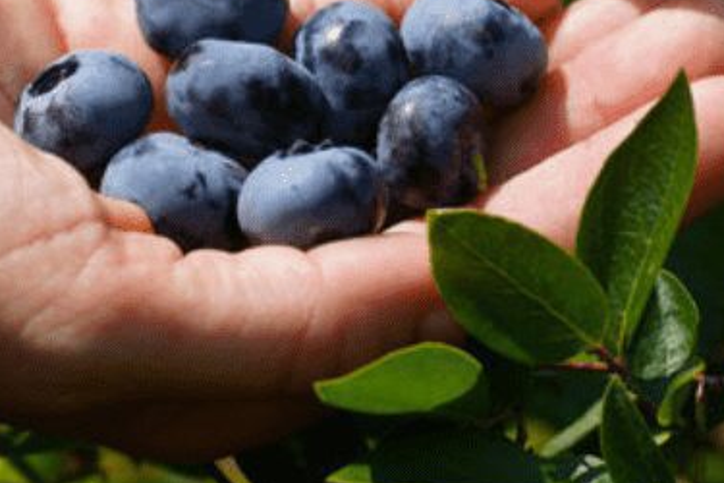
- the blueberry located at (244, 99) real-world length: 22 mm.
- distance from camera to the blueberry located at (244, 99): 387 mm.
